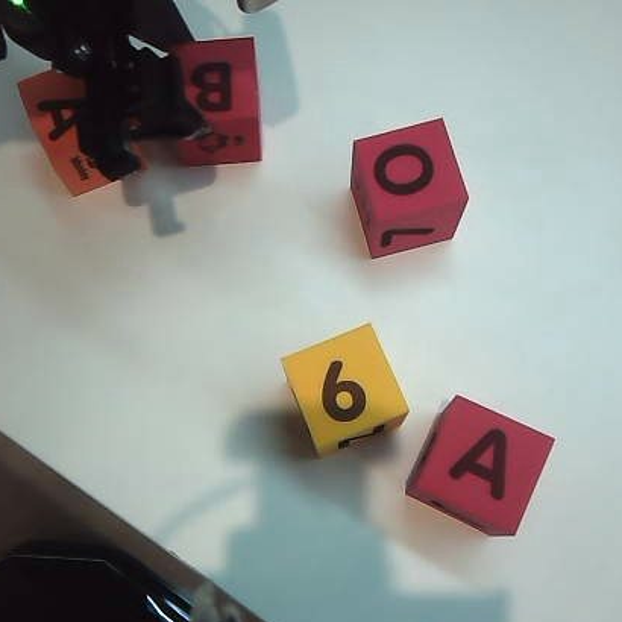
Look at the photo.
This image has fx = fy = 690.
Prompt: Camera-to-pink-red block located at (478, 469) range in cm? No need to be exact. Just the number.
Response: 33

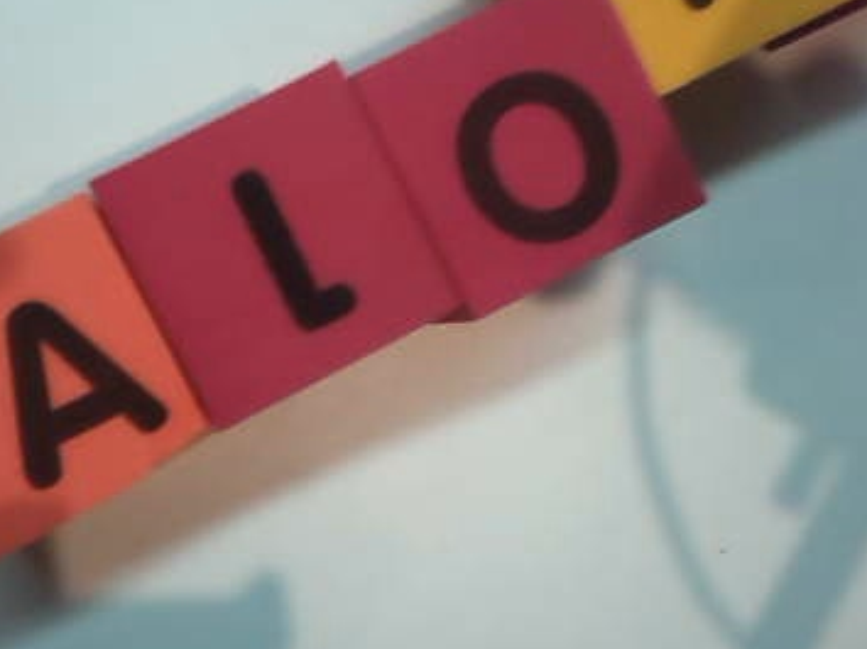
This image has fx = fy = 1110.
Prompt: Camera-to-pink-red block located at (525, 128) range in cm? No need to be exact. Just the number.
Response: 21

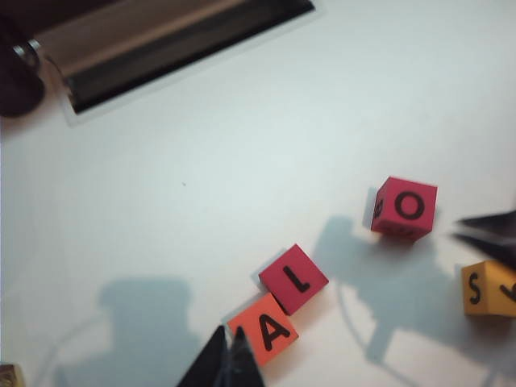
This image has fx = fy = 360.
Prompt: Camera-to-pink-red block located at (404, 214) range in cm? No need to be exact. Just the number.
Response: 38

